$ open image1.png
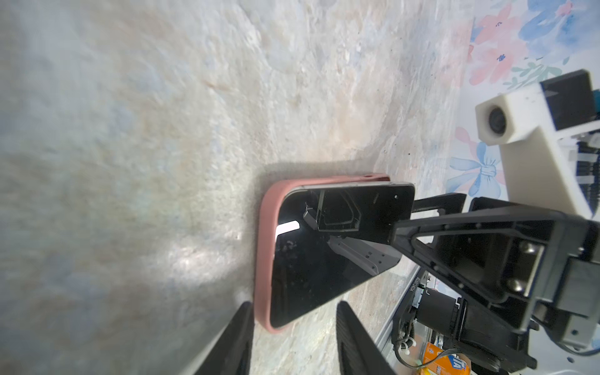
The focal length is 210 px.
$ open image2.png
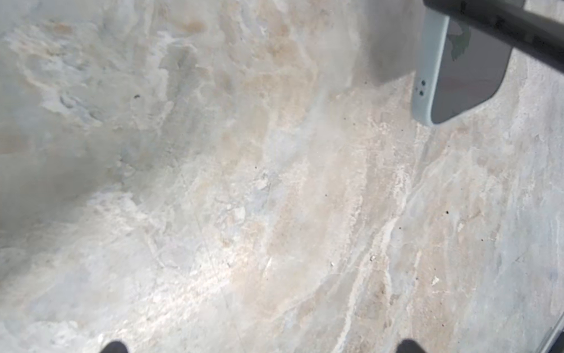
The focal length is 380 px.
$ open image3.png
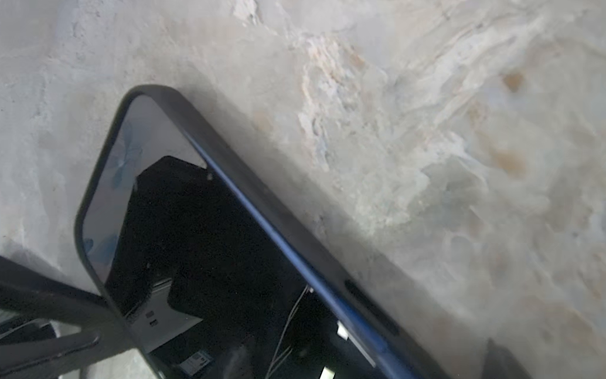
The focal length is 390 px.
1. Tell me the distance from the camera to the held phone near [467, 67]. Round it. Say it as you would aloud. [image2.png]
Eighteen centimetres.
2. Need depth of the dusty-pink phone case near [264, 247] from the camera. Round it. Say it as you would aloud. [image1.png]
Ten centimetres.
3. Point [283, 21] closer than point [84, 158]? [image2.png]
No.
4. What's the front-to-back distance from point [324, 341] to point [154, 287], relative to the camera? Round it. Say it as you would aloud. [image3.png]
Three centimetres.
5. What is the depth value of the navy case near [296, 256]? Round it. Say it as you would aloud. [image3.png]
Eleven centimetres.
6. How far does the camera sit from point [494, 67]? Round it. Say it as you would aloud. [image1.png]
Forty-nine centimetres.
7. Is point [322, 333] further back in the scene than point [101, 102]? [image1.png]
Yes.
